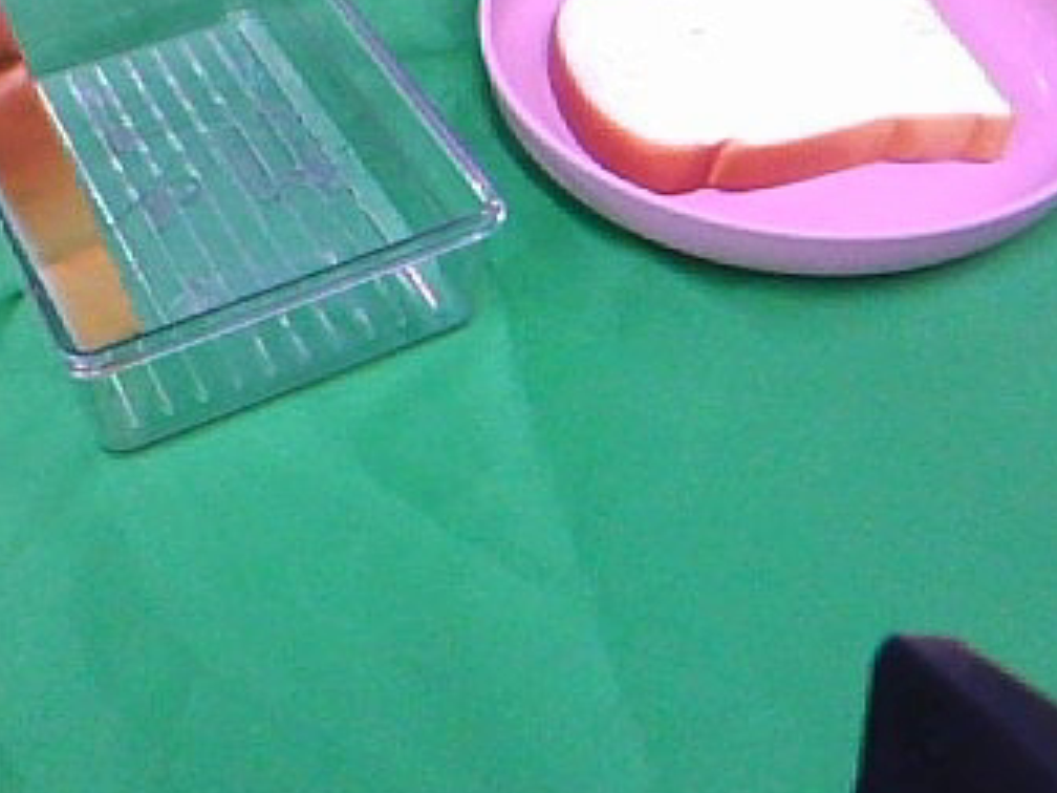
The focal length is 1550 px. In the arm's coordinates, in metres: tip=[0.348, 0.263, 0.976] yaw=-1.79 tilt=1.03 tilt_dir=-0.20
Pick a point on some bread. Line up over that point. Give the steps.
Bread: pixel (740, 67)
Where the gripper would land: below the image
Offset right in the image ≈ 0.130 m
Offset up in the image ≈ 0.338 m
Image right, in the arm's axes = (cos(yaw), sin(yaw)) = (cos(-1.79), sin(-1.79)) = (-0.217, -0.976)
Image up, in the arm's axes = (-sin(yaw), cos(yaw)) = (0.976, -0.217)
Move = offset right · image right + offset up · image up = 0.130 · (-0.217, -0.976) + 0.338 · (0.976, -0.217) = (0.302, -0.200) m
Target = tip + move = (0.348, 0.263) + (0.302, -0.200) = (0.650, 0.063) m
Distance to move = √(0.302² + (-0.200)²) = 0.362 m
Lined up before moving (within 0.02 m)? 0.362 ≥ 0.02, so no
